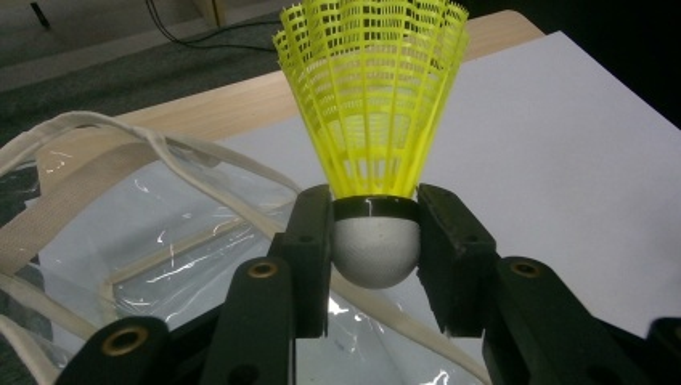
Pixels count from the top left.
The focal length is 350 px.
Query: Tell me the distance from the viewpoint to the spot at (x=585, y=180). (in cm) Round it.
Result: 45 cm
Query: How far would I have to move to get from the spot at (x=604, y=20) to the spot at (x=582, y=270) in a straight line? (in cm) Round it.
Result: 92 cm
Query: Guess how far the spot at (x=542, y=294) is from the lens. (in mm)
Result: 64 mm
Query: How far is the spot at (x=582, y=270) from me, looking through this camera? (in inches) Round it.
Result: 15 in
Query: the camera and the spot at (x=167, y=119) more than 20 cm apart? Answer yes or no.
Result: yes
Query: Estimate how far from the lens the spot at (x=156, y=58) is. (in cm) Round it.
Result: 138 cm
